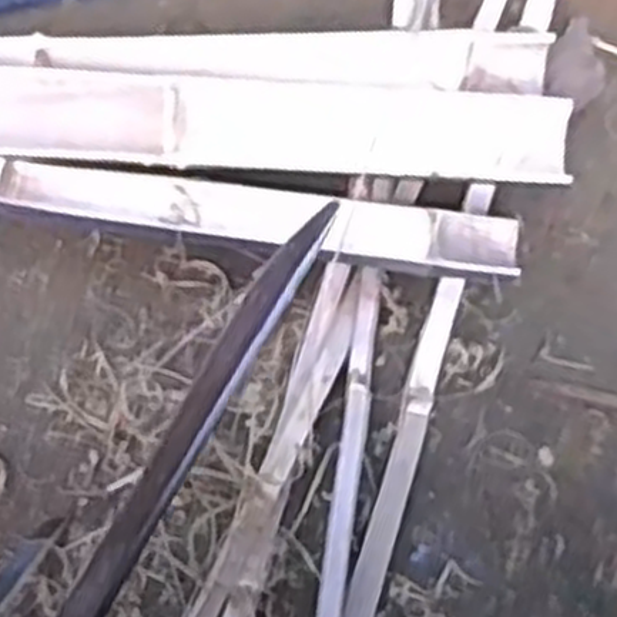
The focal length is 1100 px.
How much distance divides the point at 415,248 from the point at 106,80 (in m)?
0.39

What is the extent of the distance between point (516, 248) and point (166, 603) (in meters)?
0.52

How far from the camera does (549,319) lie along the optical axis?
1.22 metres

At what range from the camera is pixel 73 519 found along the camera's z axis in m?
1.10

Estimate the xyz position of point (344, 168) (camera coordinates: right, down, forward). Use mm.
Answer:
(38, -148, 1207)

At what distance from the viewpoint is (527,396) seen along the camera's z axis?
118.1 centimetres

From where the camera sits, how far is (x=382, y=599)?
108.0 centimetres

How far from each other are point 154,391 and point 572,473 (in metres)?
0.45

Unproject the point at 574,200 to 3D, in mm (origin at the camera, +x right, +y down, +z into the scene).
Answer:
(302, -121, 1282)

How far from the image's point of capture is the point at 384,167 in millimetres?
1201

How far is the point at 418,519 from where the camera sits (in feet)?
3.67

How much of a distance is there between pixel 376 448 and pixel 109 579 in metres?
0.70

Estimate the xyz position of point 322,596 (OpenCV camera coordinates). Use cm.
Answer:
(1.4, 27.7, 104.5)

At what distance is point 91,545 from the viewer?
3.593ft

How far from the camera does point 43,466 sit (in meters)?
1.13

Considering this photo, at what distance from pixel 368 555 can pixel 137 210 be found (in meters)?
0.44

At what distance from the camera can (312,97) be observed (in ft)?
3.99

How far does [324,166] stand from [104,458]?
38.9 cm
